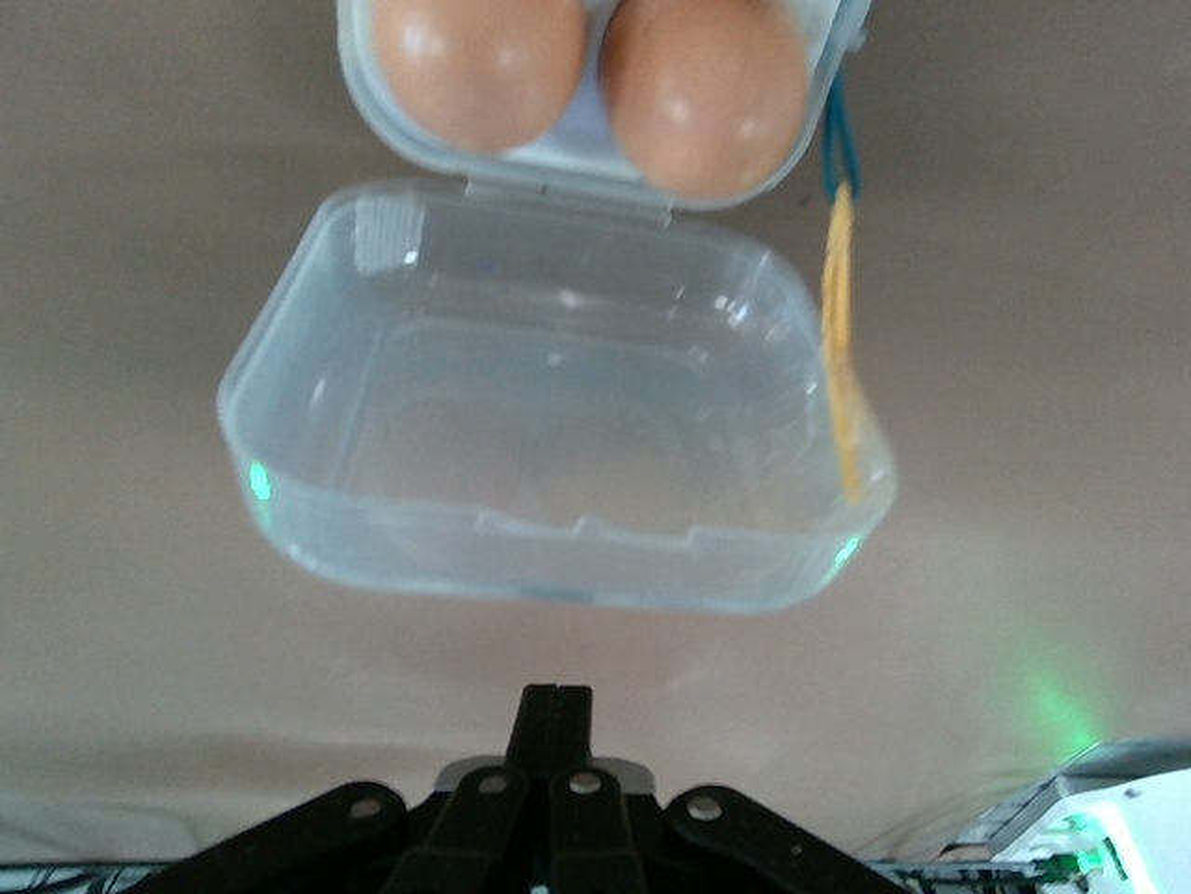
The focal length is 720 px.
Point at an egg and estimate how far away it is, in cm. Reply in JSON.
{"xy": [481, 73], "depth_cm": 13.0}
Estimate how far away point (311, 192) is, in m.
0.200
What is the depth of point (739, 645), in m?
0.391
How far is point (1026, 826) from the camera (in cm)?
60.9
